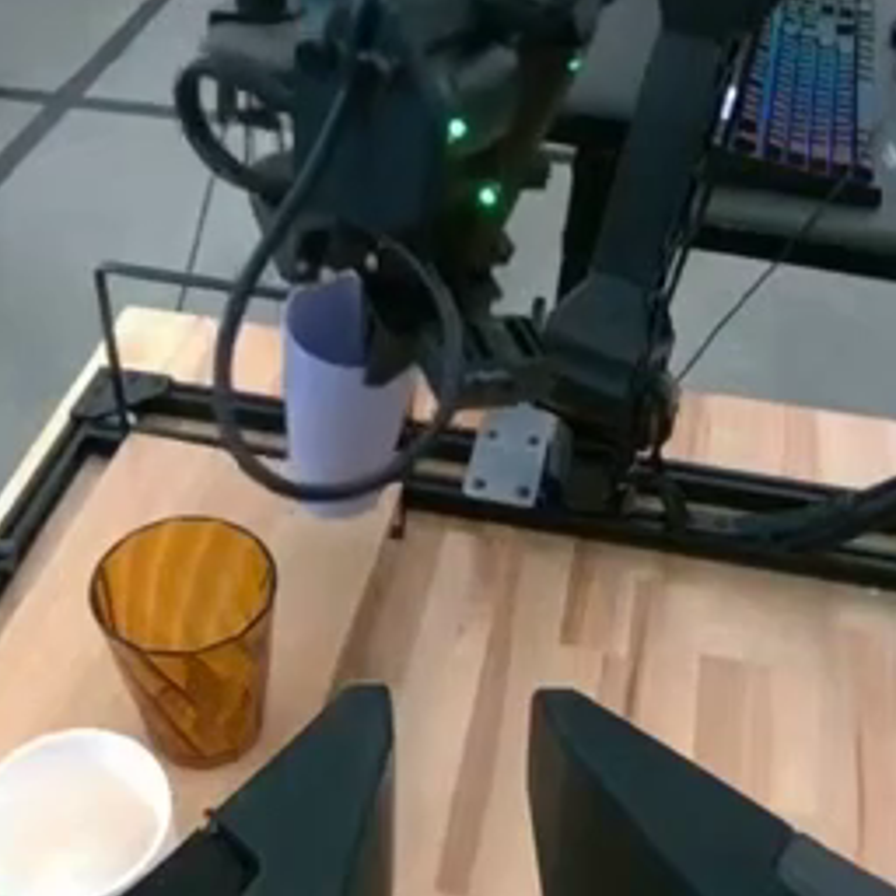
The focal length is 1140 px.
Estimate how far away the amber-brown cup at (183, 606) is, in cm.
60.0
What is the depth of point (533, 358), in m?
0.479
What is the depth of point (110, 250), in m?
2.589
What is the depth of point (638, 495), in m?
0.797
